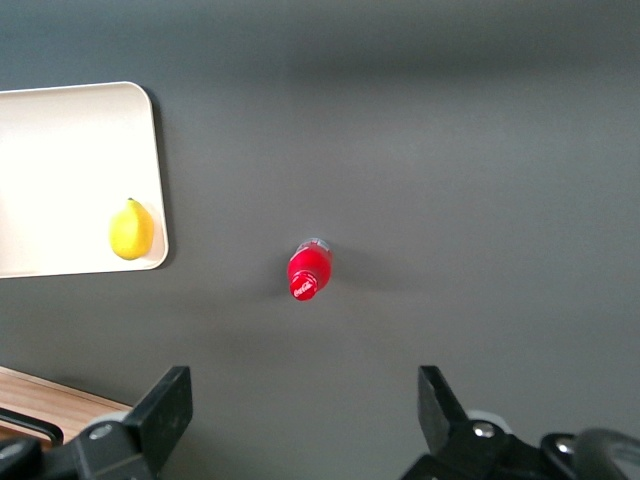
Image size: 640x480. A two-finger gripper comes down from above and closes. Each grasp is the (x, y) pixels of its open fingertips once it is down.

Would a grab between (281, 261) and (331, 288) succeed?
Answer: Yes

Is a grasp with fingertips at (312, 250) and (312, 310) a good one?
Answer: Yes

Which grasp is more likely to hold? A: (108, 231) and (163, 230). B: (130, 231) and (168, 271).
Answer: A

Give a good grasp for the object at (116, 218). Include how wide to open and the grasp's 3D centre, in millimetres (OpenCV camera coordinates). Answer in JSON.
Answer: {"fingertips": [[105, 231], [166, 230]], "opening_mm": 89, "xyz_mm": [-270, -14, 550]}

